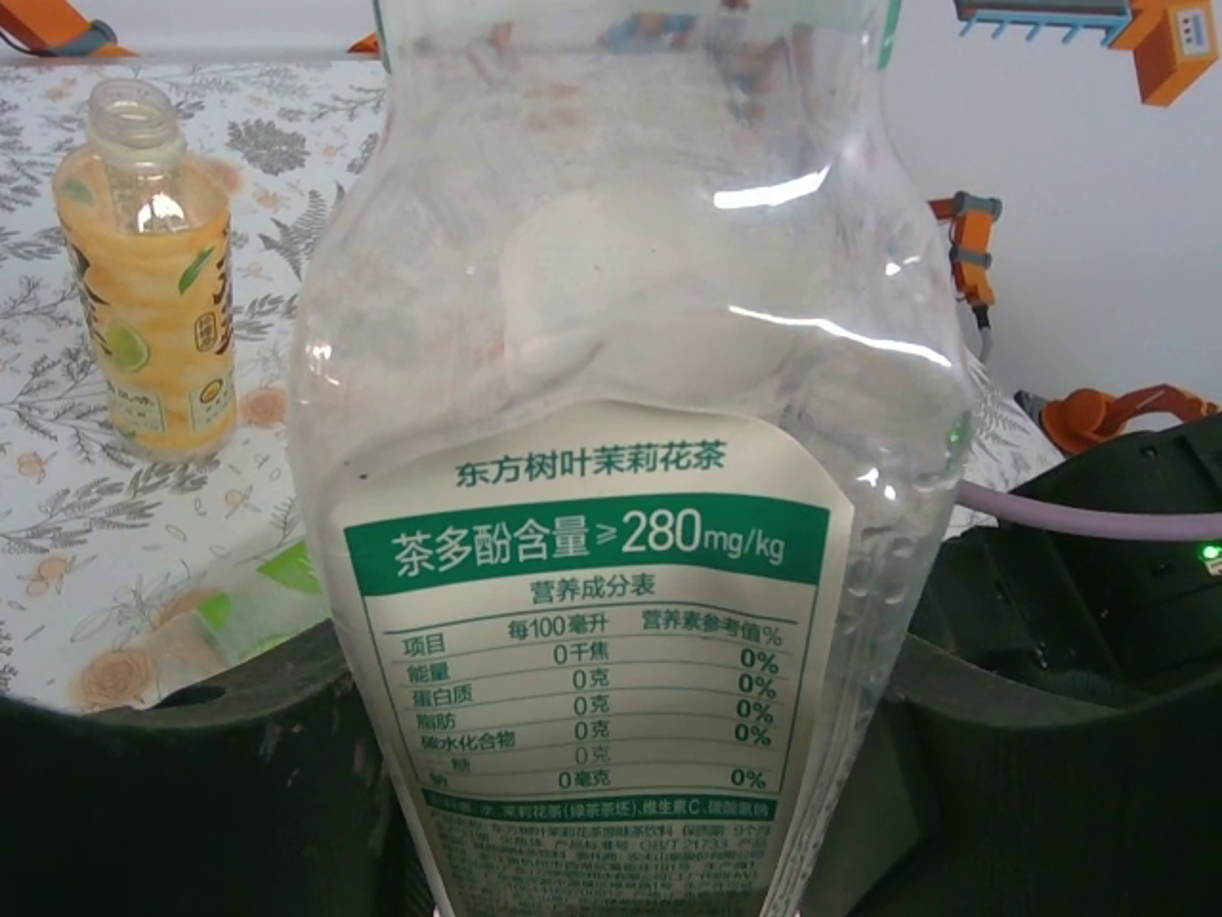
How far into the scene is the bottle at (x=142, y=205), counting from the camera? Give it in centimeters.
28.6 cm
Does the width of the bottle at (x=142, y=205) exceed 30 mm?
yes
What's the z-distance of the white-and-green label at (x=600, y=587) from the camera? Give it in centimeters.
7.3 cm
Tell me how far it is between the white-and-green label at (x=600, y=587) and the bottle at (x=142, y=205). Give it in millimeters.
299 mm
